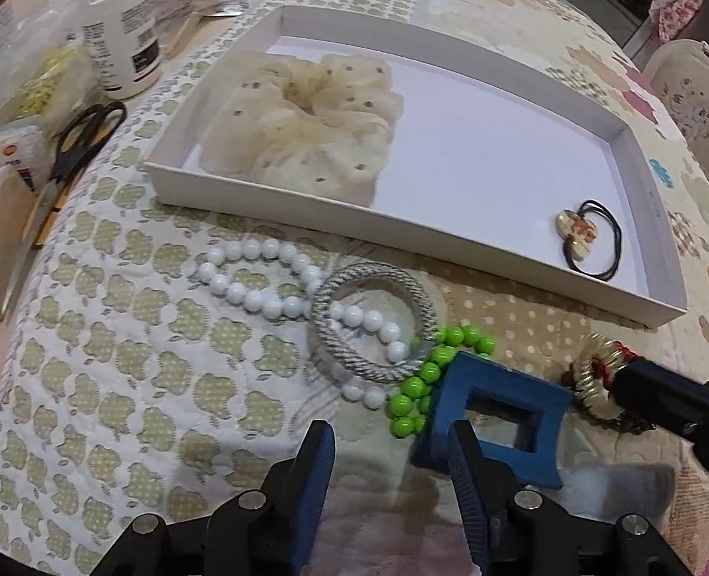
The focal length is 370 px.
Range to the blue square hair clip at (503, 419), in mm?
159
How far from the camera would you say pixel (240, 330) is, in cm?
16.1
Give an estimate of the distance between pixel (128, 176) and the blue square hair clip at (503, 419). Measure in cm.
24.9
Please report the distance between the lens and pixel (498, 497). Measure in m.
0.072
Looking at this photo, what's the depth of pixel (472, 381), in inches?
5.6
